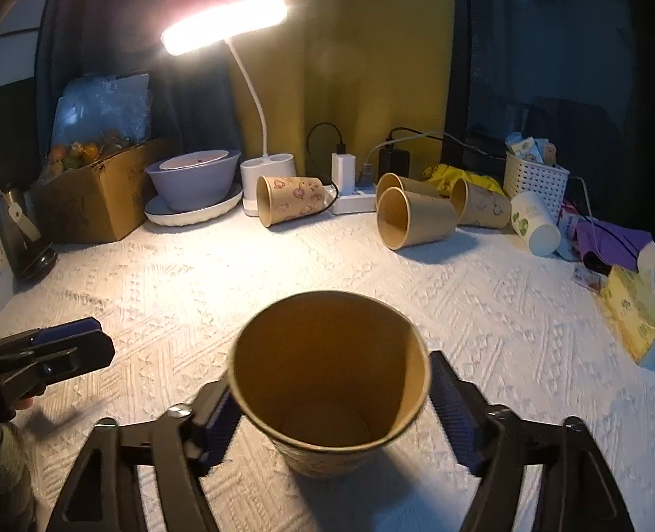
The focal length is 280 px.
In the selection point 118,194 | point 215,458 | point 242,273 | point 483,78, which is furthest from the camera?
point 483,78

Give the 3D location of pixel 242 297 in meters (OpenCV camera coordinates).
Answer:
(-0.079, 0.029, 0.255)

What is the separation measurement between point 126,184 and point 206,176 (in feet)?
0.474

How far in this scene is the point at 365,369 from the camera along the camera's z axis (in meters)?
0.127

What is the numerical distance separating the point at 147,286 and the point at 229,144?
0.306 m

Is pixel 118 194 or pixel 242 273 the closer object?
pixel 242 273

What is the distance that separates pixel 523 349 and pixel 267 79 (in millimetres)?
477

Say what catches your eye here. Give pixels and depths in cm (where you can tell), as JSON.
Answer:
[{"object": "tan paper cup", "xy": [329, 383], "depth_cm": 13.9}, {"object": "white basket", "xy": [533, 180], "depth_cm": 34.6}, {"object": "lit desk lamp", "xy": [249, 175], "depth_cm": 42.8}, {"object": "white plate", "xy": [198, 217], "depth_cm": 38.5}, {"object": "tissue box", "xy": [633, 318]}, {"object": "cardboard box", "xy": [99, 193]}]

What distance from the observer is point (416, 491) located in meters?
0.109

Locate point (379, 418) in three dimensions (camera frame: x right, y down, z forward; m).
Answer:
(0.025, 0.074, 0.122)

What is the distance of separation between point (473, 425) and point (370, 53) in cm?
47.6

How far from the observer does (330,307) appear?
0.122 metres

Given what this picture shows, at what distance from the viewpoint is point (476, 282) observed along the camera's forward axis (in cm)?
26.8

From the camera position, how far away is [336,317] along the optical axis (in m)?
0.123

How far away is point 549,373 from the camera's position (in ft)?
0.527

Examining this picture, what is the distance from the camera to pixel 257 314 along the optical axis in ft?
0.359

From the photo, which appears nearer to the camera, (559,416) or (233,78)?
(559,416)

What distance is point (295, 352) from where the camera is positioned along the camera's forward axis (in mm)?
126
